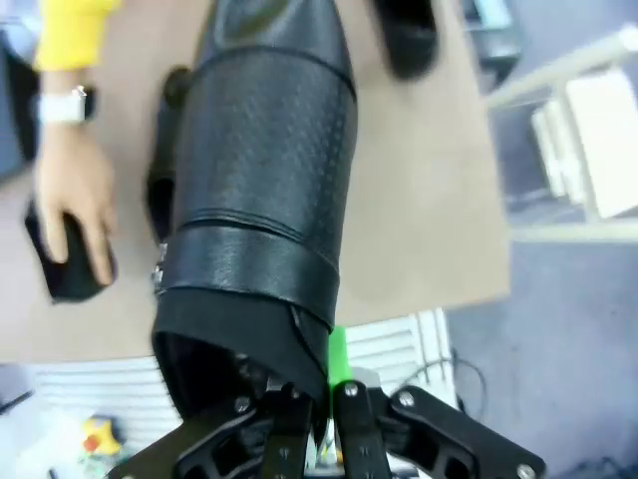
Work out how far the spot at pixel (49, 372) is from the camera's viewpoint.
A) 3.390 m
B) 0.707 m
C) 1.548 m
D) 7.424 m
B
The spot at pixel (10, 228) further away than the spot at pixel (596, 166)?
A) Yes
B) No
B
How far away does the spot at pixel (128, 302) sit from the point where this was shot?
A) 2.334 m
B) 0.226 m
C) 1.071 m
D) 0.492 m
D
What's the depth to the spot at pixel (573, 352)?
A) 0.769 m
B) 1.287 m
B
